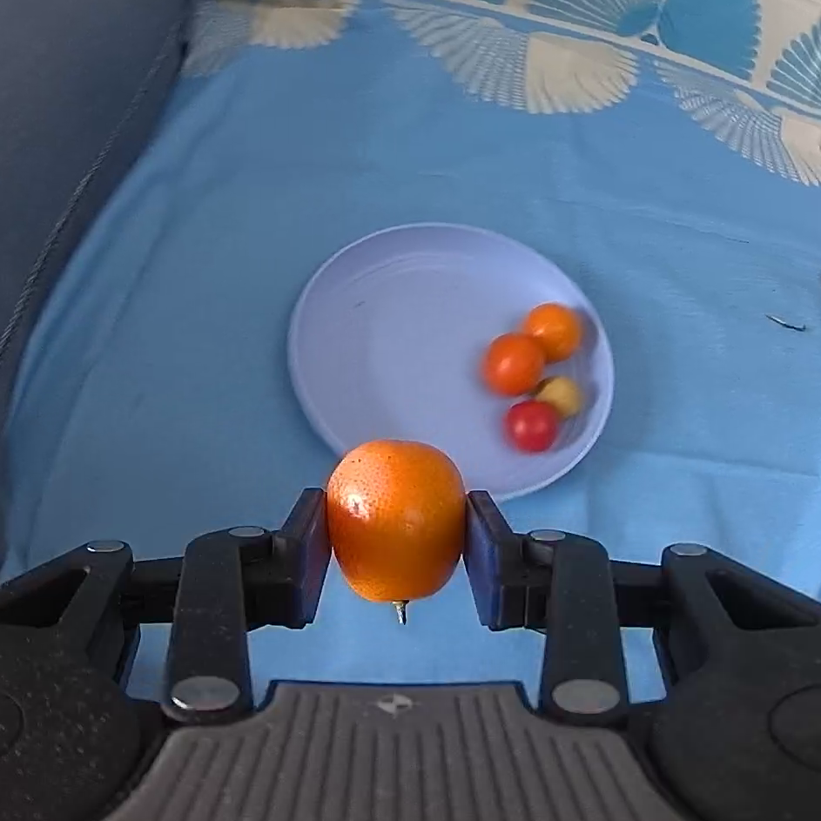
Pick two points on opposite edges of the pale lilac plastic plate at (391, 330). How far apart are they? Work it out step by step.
Physical size: about 19.9 cm
Edges: (293, 309), (611, 397)
Size in the image = sqrt((611 - 293)^2 + (397 - 309)^2) = 330 px
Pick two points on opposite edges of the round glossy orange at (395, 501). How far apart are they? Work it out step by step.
Physical size: about 3.5 cm
Edges: (395, 440), (395, 603)
Size in the image = 603 - 440 = 163 px
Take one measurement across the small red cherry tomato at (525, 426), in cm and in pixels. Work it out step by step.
Physical size: about 3.1 cm
Edges: (504, 426), (558, 426)
Size in the image = 558 - 504 = 54 px
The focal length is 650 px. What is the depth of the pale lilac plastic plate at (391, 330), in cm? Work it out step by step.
Distance from the camera = focal length * physical size / size in the image = 650 * 19.9 / 330 = 39.2 cm
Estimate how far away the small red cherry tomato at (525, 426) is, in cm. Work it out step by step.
Distance from the camera = focal length * physical size / size in the image = 650 * 3.1 / 54 = 37.3 cm
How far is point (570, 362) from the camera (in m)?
0.406
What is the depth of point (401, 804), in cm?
4.6
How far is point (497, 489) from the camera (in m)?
0.352
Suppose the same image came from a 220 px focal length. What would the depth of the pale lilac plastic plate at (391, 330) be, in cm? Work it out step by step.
Distance from the camera = focal length * physical size / size in the image = 220 * 19.9 / 330 = 13.3 cm
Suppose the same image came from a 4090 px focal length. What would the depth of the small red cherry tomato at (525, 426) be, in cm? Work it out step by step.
Distance from the camera = focal length * physical size / size in the image = 4090 * 3.1 / 54 = 234.8 cm
